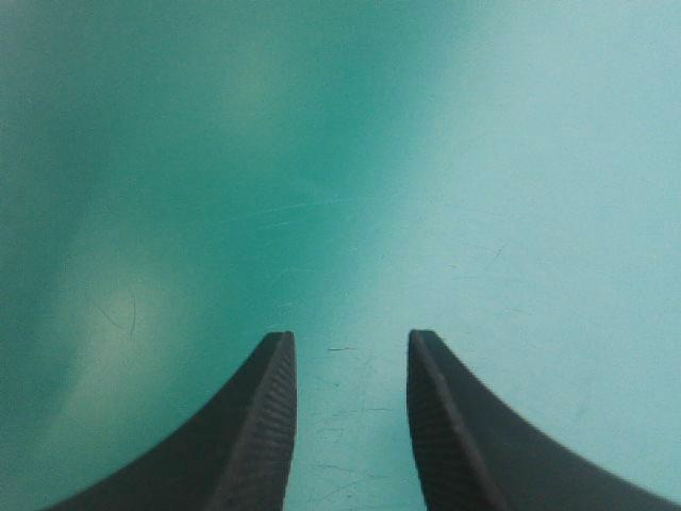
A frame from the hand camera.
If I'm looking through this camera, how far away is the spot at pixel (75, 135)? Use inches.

Approx. 19.3 in

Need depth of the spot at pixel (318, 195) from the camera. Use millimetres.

Approx. 439 mm

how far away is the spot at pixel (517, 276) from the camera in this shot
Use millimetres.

Approx. 395 mm

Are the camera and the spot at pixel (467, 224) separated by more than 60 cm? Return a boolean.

False

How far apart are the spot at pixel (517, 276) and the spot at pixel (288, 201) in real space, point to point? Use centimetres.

Approx. 19.1 cm

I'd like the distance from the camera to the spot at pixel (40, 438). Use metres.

Approx. 0.404 m

